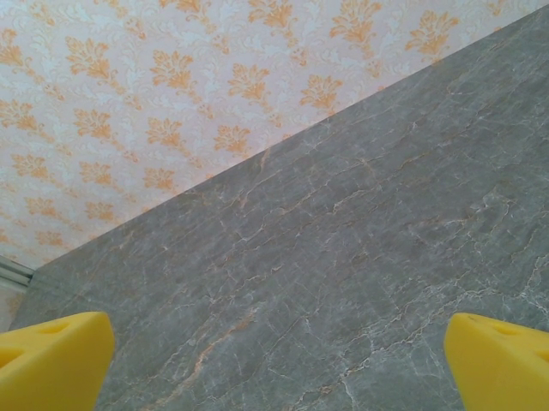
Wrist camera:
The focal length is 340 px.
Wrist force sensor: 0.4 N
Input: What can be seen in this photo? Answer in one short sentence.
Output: A grey marbled surface, a pale wall with an orange floral pattern, and two yellow gripper fingers are in view.
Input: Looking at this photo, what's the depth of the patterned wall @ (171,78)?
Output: 0.413 meters
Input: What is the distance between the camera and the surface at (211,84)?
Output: 0.422 meters
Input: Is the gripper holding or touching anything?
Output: No, the gripper doesn't appear to be holding anything.
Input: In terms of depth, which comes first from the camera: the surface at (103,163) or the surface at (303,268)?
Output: the surface at (303,268)
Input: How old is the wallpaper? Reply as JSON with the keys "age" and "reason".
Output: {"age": null, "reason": "The photo can't show how old it is."}
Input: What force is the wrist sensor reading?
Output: The wrist sensor reads 0.4 N.
